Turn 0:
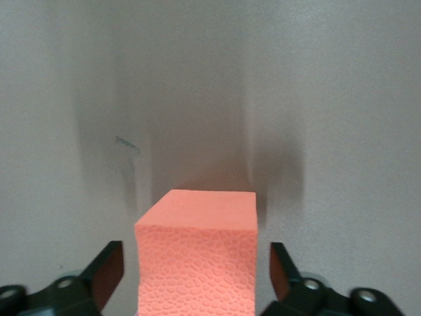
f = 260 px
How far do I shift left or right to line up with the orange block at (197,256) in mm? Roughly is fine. right: 4 millimetres
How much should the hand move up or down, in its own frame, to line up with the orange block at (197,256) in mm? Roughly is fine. up: 22 millimetres
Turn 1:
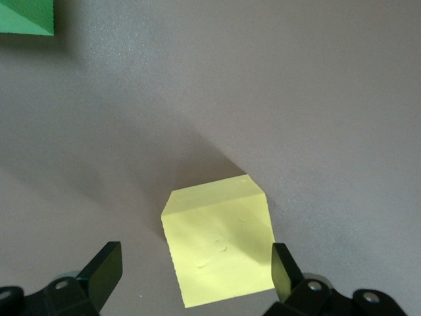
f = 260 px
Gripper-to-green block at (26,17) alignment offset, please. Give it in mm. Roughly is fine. left: 107 millimetres; up: 153 millimetres
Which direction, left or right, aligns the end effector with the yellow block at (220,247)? right
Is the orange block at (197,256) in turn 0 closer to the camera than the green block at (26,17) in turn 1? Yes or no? yes
